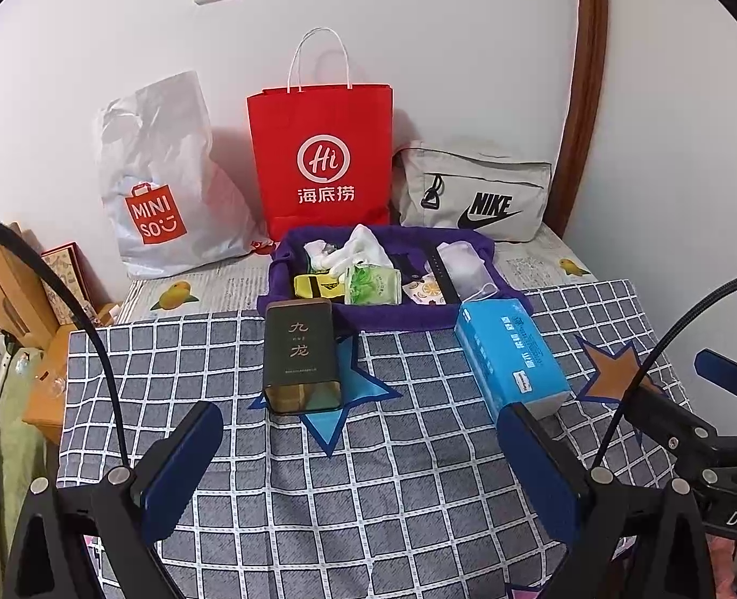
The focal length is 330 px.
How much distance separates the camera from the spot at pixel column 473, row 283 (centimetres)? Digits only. 47.6
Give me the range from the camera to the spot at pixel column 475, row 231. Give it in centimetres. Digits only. 59.2
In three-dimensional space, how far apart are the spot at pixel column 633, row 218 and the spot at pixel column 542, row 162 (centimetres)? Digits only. 26.2
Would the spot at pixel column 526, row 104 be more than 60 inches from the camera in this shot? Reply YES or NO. NO
